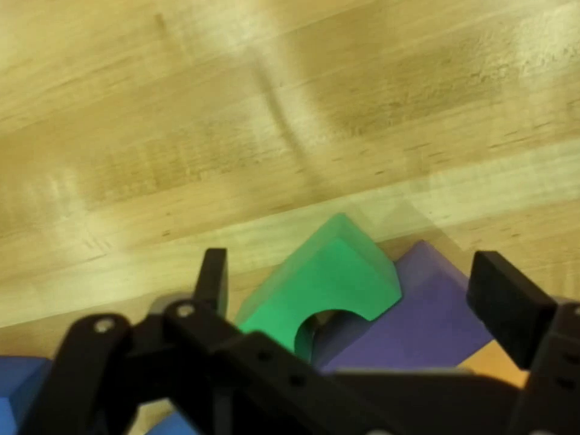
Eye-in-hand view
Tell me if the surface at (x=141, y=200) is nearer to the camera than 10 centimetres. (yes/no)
No
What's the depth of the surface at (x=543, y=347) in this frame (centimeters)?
Around 9.6 centimetres
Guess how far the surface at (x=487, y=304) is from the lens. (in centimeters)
Around 15.2 centimetres
